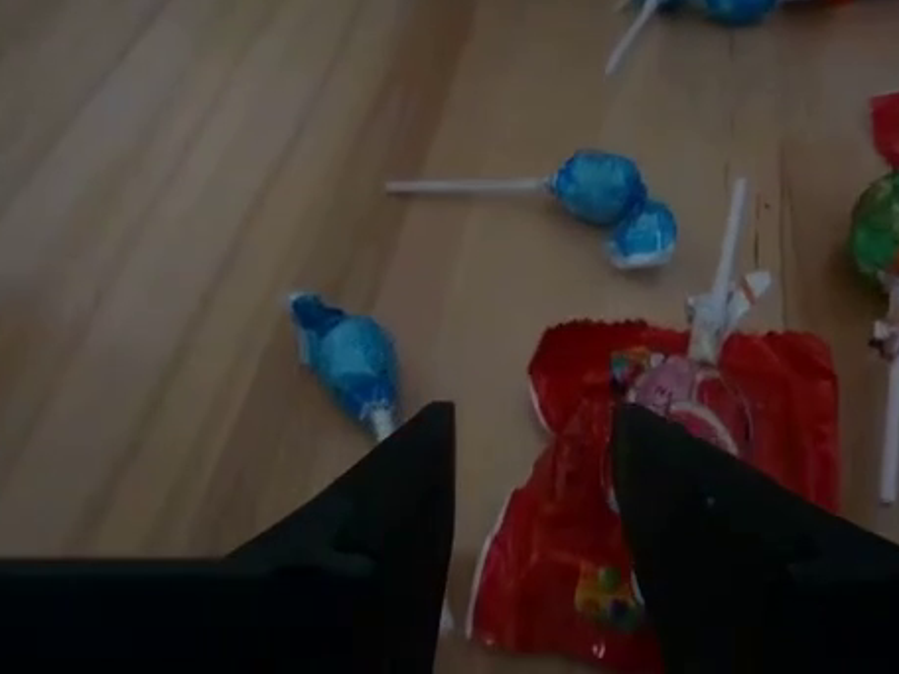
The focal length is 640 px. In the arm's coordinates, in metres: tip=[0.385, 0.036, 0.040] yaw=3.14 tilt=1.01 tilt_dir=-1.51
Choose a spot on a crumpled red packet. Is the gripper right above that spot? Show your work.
Crumpled red packet: at (562, 507)
Spot straight below the gripper: (547, 496)
Error right in the picture ≈ 0.003 m
Error up in the picture ≈ -0.003 m
Picture right, in the arm's axes = (cos(yaw), sin(yaw)) = (cos(3.14), sin(3.14)) = (-1.000, 0.002)
Picture up, in the arm's axes = (-sin(yaw), cos(yaw)) = (-0.002, -1.000)
Move = error right * picture right + error up * picture up = 0.003 * (-1.000, 0.002) + (-0.003) * (-0.002, -1.000) = (-0.003, 0.003) m
Goal = tip + move = (0.385, 0.036) + (-0.003, 0.003) = (0.382, 0.039) m
Distance to move = sqrt((-0.003)^2 + 0.003^2) = 0.004 m
Lined up (within 0.02 m)? 0.004 < 0.02, so yes
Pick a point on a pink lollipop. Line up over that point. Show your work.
Pink lollipop: at (687, 391)
Spot straight below the gripper: (547, 496)
Error right in the picture ≈ 0.030 m
Error up in the picture ≈ 0.016 m
Picture right, in the arm's axes = (cos(yaw), sin(yaw)) = (cos(3.14), sin(3.14)) = (-1.000, 0.002)
Picture up, in the arm's axes = (-sin(yaw), cos(yaw)) = (-0.002, -1.000)
Move = error right * picture right + error up * picture up = 0.030 * (-1.000, 0.002) + 0.016 * (-0.002, -1.000) = (-0.030, -0.016) m
Goal = tip + move = (0.385, 0.036) + (-0.030, -0.016) = (0.355, 0.020) m
Distance to move = sqrt((-0.030)^2 + (-0.016)^2) = 0.034 m
Lined up to begin with (within 0.02 m)? 0.034 >= 0.02, so no
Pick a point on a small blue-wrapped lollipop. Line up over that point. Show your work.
Small blue-wrapped lollipop: at (344, 355)
Spot straight below the gripper: (547, 496)
Error right in the picture ≈ -0.045 m
Error up in the picture ≈ 0.035 m
Picture right, in the arm's axes = (cos(yaw), sin(yaw)) = (cos(3.14), sin(3.14)) = (-1.000, 0.002)
Picture up, in the arm's axes = (-sin(yaw), cos(yaw)) = (-0.002, -1.000)
Move = error right * picture right + error up * picture up = -0.045 * (-1.000, 0.002) + 0.035 * (-0.002, -1.000) = (0.045, -0.035) m
Goal = tip + move = (0.385, 0.036) + (0.045, -0.035) = (0.430, 0.001) m
Distance to move = sqrt(0.045^2 + (-0.035)^2) = 0.057 m
Lined up to begin with (within 0.02 m)? 0.057 >= 0.02, so no
